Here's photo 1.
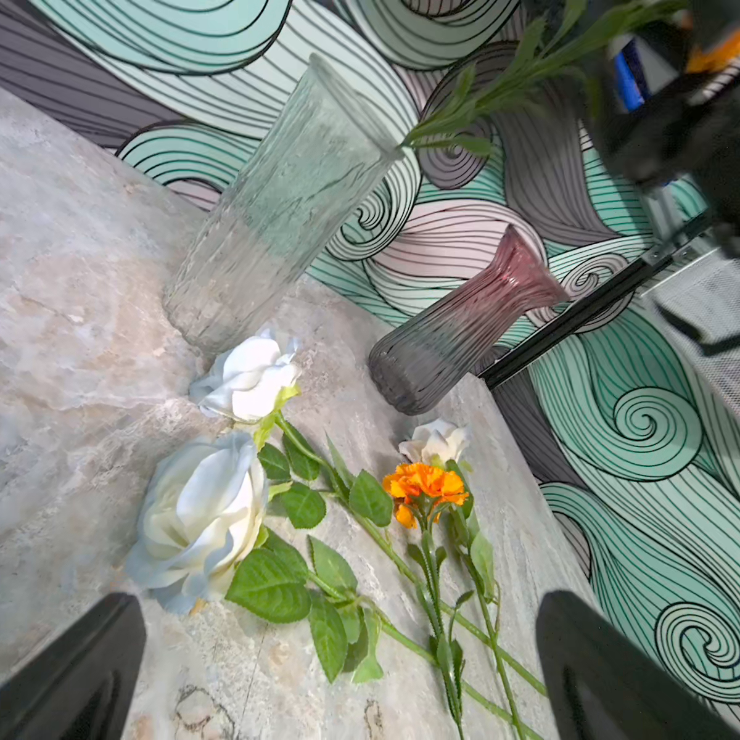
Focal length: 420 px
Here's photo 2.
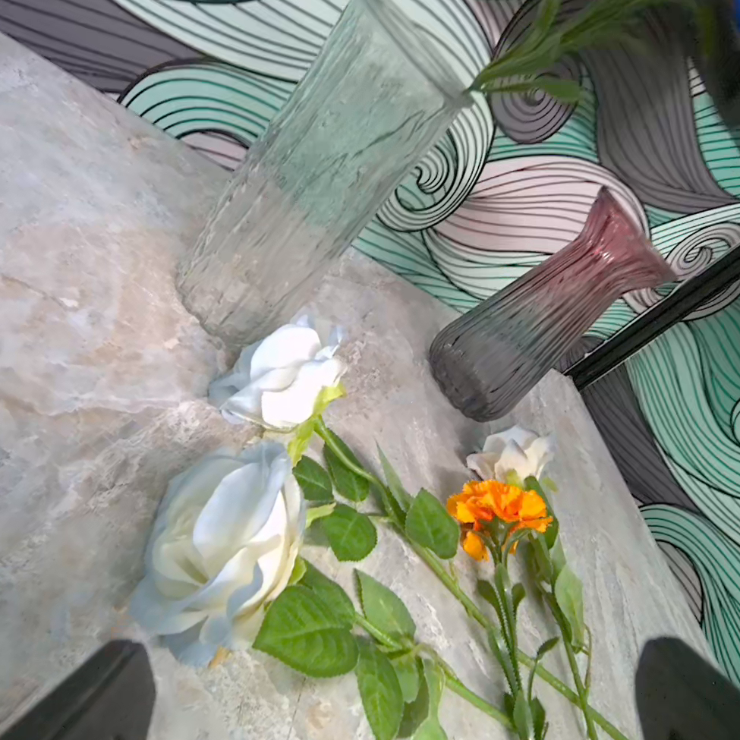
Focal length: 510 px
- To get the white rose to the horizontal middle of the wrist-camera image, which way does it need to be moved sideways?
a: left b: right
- b
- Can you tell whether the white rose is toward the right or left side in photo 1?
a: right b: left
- b
